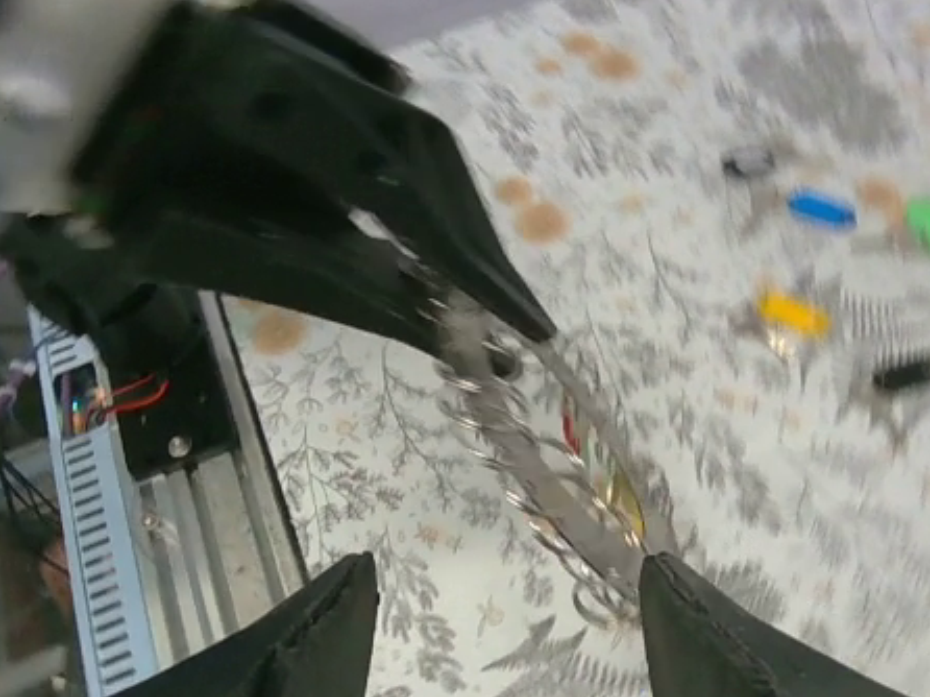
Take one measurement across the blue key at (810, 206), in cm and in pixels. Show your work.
Physical span ≈ 4.8 cm
Edges: (786, 200), (855, 217)
Apparent span = √((855 - 786)² + (217 - 200)²) = 71 px
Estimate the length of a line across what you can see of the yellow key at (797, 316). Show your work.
Physical span ≈ 4.7 cm
Edges: (760, 302), (828, 328)
Apparent span = √((828 - 760)² + (328 - 302)²) = 73 px
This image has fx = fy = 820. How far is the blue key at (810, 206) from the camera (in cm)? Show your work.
Distance = focal length · physical span / apparent span = 820 · 4.8 / 71 = 55.4 cm
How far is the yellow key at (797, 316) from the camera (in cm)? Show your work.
Distance = focal length · physical span / apparent span = 820 · 4.7 / 73 = 52.8 cm
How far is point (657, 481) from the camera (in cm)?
48.7
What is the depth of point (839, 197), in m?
0.580
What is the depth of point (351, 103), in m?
0.207
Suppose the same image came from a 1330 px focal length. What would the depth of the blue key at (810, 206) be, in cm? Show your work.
Distance = focal length · physical span / apparent span = 1330 · 4.8 / 71 = 89.9 cm
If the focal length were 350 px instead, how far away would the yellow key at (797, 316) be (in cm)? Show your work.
Distance = focal length · physical span / apparent span = 350 · 4.7 / 73 = 22.5 cm
